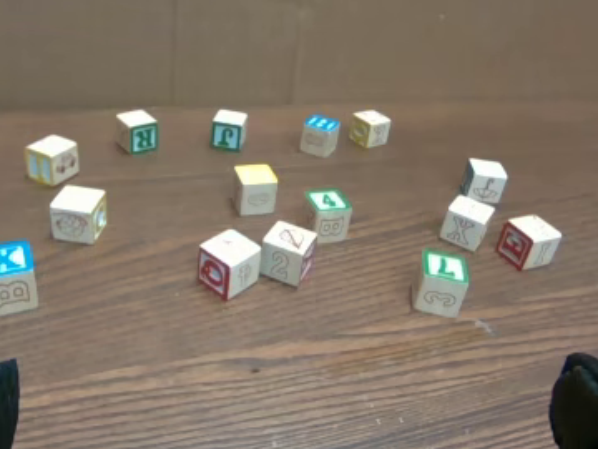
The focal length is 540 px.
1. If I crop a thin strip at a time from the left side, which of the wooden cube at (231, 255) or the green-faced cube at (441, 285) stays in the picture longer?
The green-faced cube.
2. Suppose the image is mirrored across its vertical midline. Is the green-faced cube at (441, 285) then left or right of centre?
Left.
